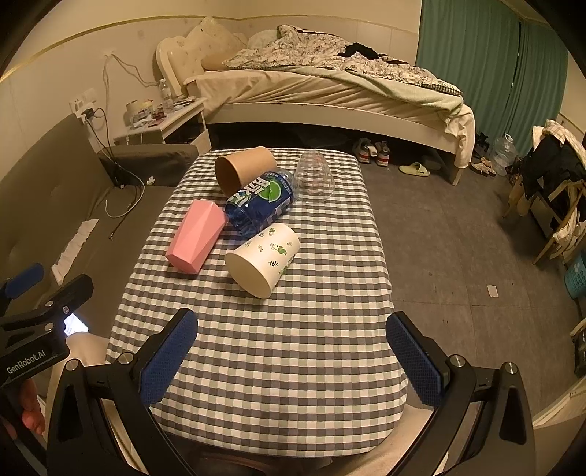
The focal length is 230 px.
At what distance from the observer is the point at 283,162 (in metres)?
0.478

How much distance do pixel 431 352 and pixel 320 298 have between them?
216mm

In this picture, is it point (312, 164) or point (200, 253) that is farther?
point (312, 164)

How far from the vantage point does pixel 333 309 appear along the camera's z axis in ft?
0.897

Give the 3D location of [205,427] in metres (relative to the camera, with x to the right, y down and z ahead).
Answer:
(-0.097, 0.201, 0.176)

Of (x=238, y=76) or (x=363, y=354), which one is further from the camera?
(x=238, y=76)

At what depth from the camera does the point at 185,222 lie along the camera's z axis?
0.950ft

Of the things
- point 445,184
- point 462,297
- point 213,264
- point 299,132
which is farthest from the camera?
point 299,132

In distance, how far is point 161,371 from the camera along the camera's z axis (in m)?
0.067

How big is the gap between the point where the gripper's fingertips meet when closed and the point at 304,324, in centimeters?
14.6

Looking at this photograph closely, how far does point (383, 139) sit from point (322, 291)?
5.030ft

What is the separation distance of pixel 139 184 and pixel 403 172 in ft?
5.142

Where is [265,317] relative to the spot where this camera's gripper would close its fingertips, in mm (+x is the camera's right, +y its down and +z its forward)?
(-35, 52, 138)

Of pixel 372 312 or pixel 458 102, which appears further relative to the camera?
pixel 458 102

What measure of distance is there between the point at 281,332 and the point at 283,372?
0.050 m

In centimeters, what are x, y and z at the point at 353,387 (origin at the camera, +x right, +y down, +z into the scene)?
(6.8, 15.9, 21.1)

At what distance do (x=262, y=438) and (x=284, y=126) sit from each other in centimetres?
185.8

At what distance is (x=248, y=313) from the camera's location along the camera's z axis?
10.64 inches

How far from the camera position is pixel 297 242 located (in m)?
0.295

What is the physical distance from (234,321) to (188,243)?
117 millimetres

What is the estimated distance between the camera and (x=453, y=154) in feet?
3.845

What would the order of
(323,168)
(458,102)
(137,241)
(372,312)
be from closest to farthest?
(372,312)
(323,168)
(137,241)
(458,102)

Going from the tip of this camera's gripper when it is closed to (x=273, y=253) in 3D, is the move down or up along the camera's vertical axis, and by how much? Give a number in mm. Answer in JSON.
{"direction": "up", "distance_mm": 28}

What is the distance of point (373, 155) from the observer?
1356 millimetres

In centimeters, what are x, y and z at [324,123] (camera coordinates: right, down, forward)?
(19.3, -74.9, 122.9)

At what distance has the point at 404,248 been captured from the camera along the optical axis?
989 mm

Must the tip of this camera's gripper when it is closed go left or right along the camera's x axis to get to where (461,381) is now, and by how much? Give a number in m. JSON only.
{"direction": "right", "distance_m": 0.057}
